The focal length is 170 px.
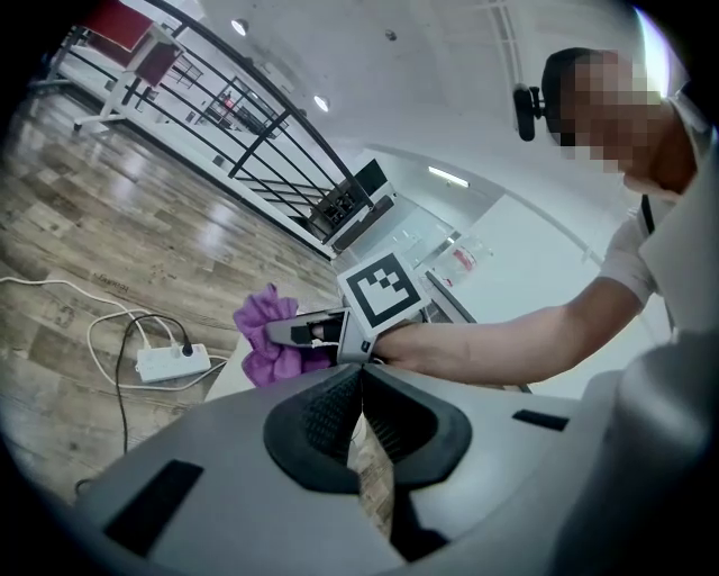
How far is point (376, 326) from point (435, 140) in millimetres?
3253

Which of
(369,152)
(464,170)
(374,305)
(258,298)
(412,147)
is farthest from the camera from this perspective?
(369,152)

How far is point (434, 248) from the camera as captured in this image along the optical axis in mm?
3721

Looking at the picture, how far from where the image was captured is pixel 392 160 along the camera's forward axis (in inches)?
164.48

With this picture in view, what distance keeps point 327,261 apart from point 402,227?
2.776 metres

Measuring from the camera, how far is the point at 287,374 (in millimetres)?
176

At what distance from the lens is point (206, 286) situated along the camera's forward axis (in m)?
0.600

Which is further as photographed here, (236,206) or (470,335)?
(236,206)

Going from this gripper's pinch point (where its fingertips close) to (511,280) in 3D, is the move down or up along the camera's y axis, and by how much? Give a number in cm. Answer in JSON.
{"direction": "up", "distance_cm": 6.8}

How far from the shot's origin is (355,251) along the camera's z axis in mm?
4755

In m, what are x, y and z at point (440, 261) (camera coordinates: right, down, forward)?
(0.659, -0.170, 1.284)

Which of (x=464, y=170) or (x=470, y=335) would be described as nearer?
(x=470, y=335)

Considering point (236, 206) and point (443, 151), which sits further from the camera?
point (443, 151)

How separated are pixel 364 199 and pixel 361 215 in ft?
0.826

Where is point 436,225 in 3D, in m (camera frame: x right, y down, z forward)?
(1.907, -1.407, 3.864)

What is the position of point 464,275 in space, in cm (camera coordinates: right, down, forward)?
(82.4, -5.9, 120.4)

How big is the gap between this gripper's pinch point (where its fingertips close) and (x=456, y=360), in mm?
103

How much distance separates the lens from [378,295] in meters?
0.148

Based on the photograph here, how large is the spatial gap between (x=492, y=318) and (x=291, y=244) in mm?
1955

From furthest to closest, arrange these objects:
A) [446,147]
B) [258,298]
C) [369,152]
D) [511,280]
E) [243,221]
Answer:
[369,152]
[446,147]
[243,221]
[511,280]
[258,298]

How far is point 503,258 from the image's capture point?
3.835 feet

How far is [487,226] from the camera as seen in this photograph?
1377mm

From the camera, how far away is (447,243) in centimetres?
359.5

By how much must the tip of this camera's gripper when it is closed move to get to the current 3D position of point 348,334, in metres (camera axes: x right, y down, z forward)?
(-0.017, -0.006, 0.041)

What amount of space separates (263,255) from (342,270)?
1.558 meters

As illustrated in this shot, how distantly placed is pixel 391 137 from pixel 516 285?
335.3 cm

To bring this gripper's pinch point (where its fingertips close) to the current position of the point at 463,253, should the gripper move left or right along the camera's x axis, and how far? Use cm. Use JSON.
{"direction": "right", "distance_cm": 79.6}
